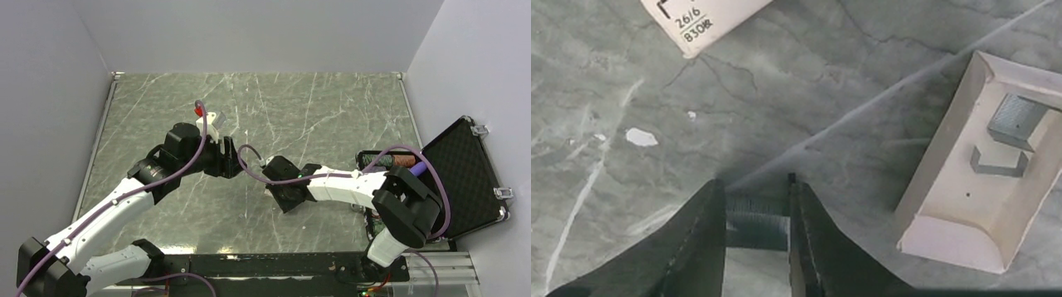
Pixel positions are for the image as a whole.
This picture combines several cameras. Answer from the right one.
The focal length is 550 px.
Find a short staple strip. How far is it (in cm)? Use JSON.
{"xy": [760, 224], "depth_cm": 15.1}
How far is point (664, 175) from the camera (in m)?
0.15
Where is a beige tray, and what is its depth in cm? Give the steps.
Pixel: (1004, 161)
Edge pixels: (950, 264), (1048, 70)
Size in the image = √((1048 − 950)² + (264 − 70)²) = 217 px
True size ≈ 5.4 cm
Distance from the camera = focal length × true size / size in the image = 550 × 5.4 / 217 = 13.7 cm
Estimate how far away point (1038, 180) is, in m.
0.14
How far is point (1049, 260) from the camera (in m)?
0.16
